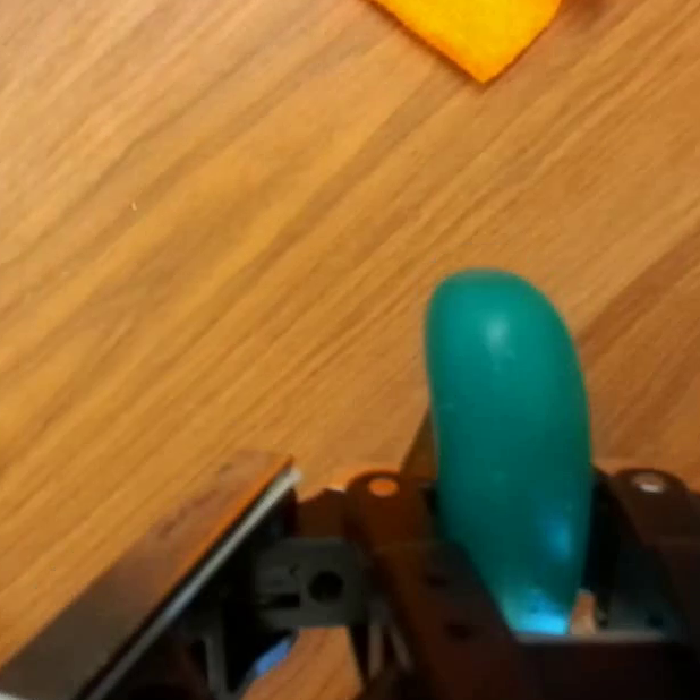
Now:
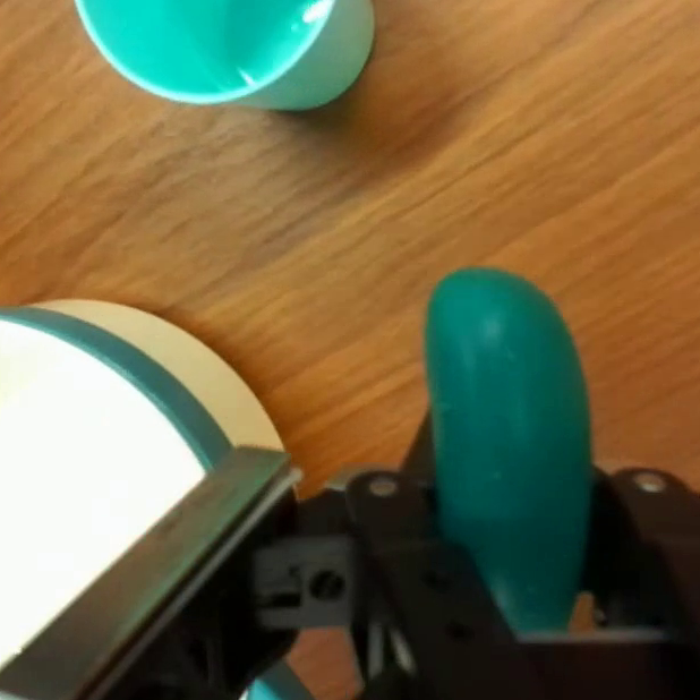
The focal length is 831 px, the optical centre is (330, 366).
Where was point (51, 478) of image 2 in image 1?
out of view
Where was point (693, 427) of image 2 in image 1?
hidden
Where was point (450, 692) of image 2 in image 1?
on the gripper
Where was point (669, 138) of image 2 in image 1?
[114, 488]
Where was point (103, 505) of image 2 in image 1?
out of view
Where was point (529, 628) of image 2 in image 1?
on the gripper
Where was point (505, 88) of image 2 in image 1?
[3, 475]
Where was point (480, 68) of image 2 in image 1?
out of view
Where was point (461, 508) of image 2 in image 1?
on the gripper
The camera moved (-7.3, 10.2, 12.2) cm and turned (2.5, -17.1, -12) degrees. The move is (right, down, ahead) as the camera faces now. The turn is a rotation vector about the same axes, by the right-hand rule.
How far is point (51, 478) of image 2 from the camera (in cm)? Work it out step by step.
Match in image 1: out of view, so can't triangulate
Estimated depth ~ 23.6 cm
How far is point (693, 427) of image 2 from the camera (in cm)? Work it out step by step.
Match in image 1: hidden, so can't triangulate
Estimated depth ~ 20.1 cm
